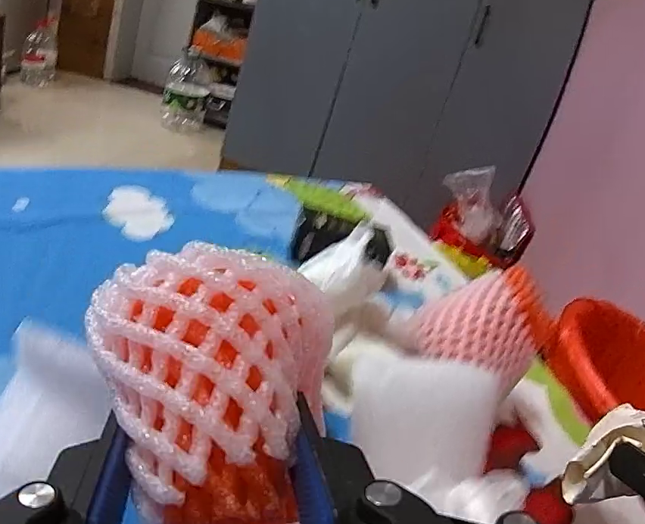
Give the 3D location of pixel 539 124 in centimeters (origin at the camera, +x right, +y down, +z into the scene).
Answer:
(85.5, -52.0, 160.0)

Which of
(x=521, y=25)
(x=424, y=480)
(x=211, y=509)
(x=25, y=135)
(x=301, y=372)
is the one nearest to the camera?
(x=211, y=509)

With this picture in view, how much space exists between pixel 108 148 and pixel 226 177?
66.52 inches

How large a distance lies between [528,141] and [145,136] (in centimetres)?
174.6

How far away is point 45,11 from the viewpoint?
2.600m

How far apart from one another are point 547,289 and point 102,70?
3004mm

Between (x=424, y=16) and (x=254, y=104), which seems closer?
(x=424, y=16)

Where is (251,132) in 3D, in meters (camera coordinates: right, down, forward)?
(-0.277, -0.540, 1.868)

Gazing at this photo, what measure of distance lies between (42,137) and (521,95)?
2.048 m

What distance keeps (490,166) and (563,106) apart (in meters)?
0.389

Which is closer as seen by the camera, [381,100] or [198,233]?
[198,233]

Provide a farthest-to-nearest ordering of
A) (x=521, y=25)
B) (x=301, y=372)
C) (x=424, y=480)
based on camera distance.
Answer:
(x=521, y=25)
(x=424, y=480)
(x=301, y=372)

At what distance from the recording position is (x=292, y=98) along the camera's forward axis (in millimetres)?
1766

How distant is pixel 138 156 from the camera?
75.58 inches

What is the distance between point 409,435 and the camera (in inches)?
7.88

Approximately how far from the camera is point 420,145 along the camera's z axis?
174.5 cm

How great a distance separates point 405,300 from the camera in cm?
40.9

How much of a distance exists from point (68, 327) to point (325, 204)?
32.5cm

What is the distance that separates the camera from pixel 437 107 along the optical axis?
1.664 metres

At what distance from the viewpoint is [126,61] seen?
2.883m

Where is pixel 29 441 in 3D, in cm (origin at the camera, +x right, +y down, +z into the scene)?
(-11.5, 7.3, 15.0)

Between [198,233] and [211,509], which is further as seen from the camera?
[198,233]

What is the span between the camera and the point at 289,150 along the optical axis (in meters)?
1.869
